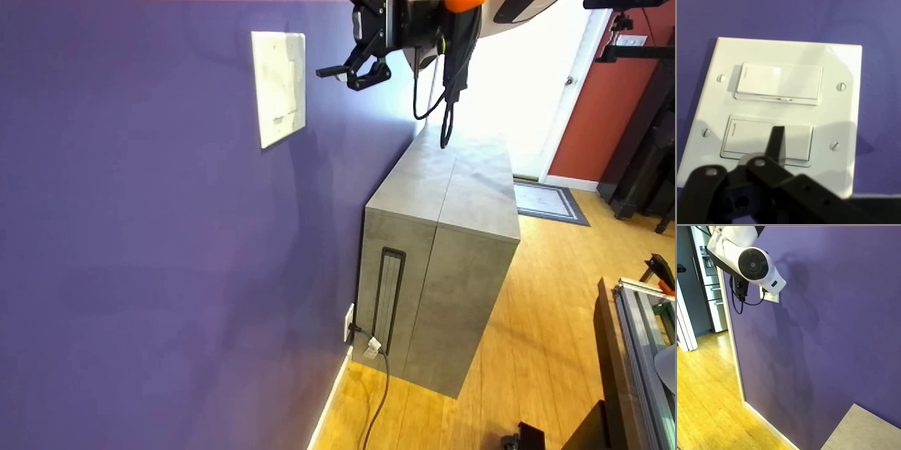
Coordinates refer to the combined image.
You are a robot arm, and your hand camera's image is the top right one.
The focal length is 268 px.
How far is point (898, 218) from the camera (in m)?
0.086
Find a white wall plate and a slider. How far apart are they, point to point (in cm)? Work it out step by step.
White wall plate: pixel (778, 111), depth ~ 20.1 cm
Slider: pixel (786, 99), depth ~ 20.2 cm
Offset across the image ~ 1.1 cm
Depth offset = 20.2 - 20.1 = 0.1 cm
Straight-line distance = sqrt(offset across the image**2 + depth offset**2) = sqrt(1.1**2 + 0.1**2) = 1.1 cm
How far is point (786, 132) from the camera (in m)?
0.193
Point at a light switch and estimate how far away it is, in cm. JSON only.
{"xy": [752, 137], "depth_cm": 19.5}
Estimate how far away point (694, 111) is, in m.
0.214
